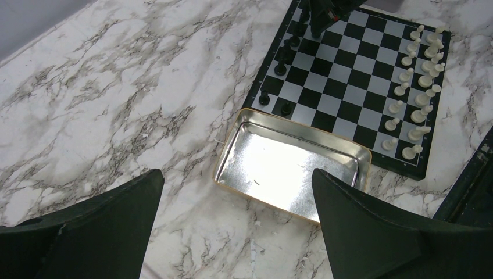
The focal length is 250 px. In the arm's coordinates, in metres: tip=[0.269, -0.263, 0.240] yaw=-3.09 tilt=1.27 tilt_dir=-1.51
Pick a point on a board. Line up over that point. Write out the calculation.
Board: at (338, 83)
Where the gripper would land: (247, 217)
Gap right in the image ≈ 0.147 m
Gap up in the image ≈ 0.204 m
Image right, in the arm's axes = (cos(yaw), sin(yaw)) = (cos(-3.09), sin(-3.09)) = (-0.999, -0.052)
Image up, in the arm's axes = (-sin(yaw), cos(yaw)) = (0.052, -0.999)
Move = gap right × image right + gap up × image up = 0.147 × (-0.999, -0.052) + 0.204 × (0.052, -0.999) = (-0.136, -0.211) m
New position = tip + move = (0.269, -0.263) + (-0.136, -0.211) = (0.133, -0.474) m
Distance to move = √((-0.136)² + (-0.211)²) = 0.251 m
Lined up already (within 0.02 m)? 0.251 ≥ 0.02, so no
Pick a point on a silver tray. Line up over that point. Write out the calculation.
Silver tray: at (276, 148)
Where the gripper would land: (247, 217)
Gap right in the image ≈ 0.044 m
Gap up in the image ≈ 0.101 m
Image right, in the arm's axes = (cos(yaw), sin(yaw)) = (cos(-3.09), sin(-3.09)) = (-0.999, -0.052)
Image up, in the arm's axes = (-sin(yaw), cos(yaw)) = (0.052, -0.999)
Move = gap right × image right + gap up × image up = 0.044 × (-0.999, -0.052) + 0.101 × (0.052, -0.999) = (-0.039, -0.103) m
New position = tip + move = (0.269, -0.263) + (-0.039, -0.103) = (0.230, -0.366) m
Distance to move = √((-0.039)² + (-0.103)²) = 0.110 m
Lined up already (within 0.02 m)? 0.110 ≥ 0.02, so no
